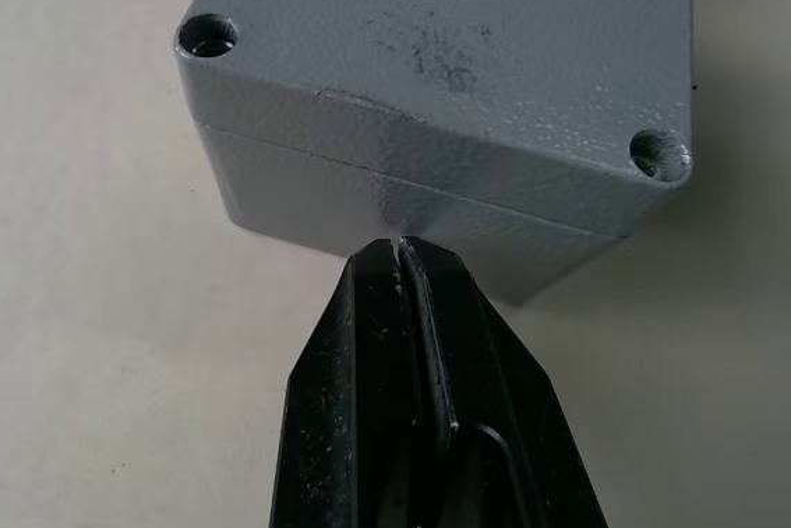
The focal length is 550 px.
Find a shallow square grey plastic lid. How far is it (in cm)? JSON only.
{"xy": [466, 38], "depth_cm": 7.9}
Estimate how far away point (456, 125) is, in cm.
7.3
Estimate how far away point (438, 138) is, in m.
0.075
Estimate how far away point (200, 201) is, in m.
0.126
